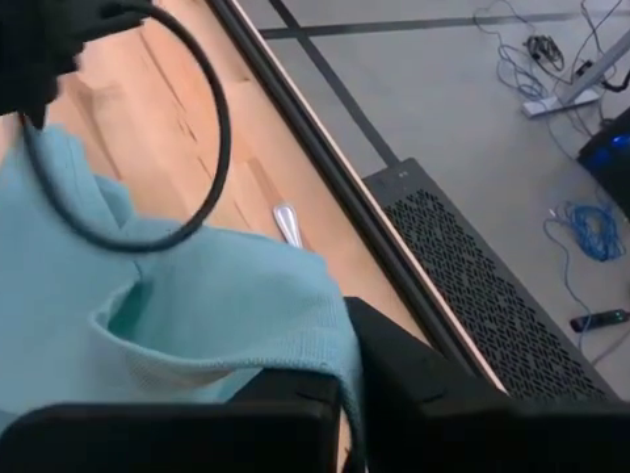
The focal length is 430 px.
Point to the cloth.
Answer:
(138, 322)

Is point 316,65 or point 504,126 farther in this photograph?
point 504,126

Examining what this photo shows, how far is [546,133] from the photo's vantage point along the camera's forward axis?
2.18 meters

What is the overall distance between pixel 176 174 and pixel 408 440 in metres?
0.36

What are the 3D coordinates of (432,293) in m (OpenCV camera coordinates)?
(0.106, 0.052, 0.389)

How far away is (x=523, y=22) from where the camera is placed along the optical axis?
108.88 inches

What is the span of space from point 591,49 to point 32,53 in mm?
3503

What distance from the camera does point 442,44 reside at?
2294 millimetres

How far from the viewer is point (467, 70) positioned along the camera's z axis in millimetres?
2245

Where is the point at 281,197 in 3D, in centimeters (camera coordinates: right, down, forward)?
(-3.2, -3.7, 40.4)

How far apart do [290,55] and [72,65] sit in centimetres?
178.5

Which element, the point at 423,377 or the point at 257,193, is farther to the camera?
the point at 257,193

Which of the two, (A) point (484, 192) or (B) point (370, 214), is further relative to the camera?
(A) point (484, 192)

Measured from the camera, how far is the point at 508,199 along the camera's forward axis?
5.918ft

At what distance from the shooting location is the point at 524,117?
218.2cm

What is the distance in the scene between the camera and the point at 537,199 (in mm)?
1870

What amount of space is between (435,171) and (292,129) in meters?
1.39

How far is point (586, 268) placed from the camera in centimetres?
173.2
